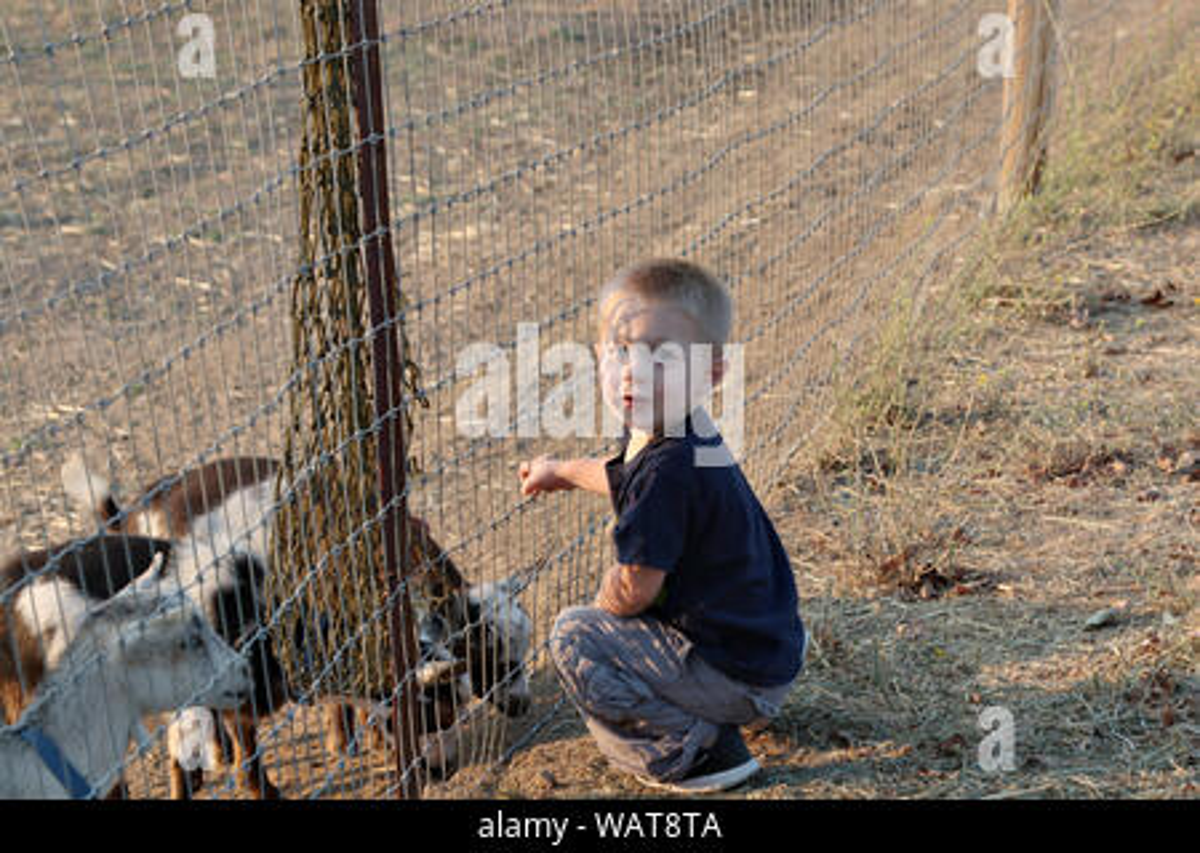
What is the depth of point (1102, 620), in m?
4.277
